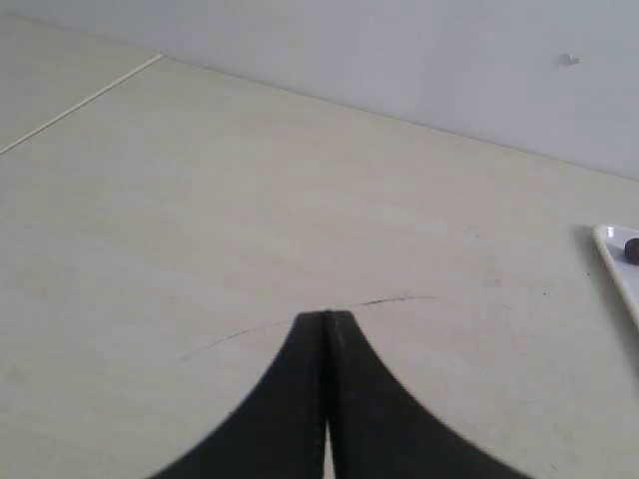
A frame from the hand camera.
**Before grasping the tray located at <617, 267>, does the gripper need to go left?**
Nope

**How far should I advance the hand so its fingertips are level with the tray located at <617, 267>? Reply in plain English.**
The tray located at <617, 267> lies ahead of the gripper tips, along the gripper axis, by 0.306 metres.

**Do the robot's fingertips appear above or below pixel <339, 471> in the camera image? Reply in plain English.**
In the camera image, the robot's fingertips are above pixel <339, 471>.

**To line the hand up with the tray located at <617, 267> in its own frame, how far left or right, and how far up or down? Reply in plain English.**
The sideways and vertical offset from the gripper's axis to the tray located at <617, 267> is 0.271 metres right and 0.130 metres down.

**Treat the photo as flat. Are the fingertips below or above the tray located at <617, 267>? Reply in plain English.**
In the photo, the fingertips are below the tray located at <617, 267>.

